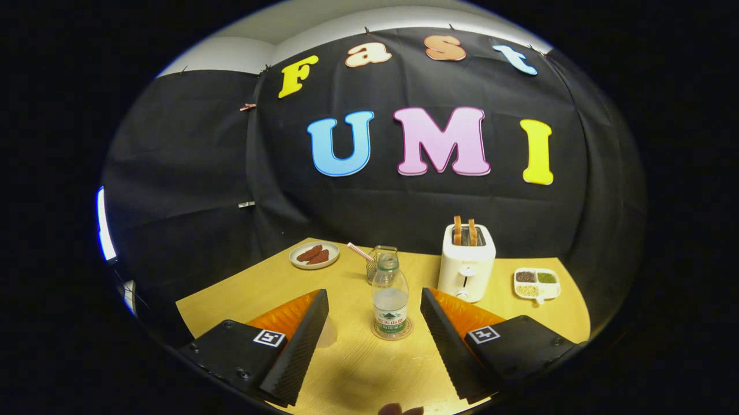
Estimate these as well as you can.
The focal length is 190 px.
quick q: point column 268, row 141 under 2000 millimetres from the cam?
yes

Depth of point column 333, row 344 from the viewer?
287 millimetres

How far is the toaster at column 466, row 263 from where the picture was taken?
338 millimetres

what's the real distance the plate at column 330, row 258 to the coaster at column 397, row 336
430 millimetres

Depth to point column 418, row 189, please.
682 millimetres

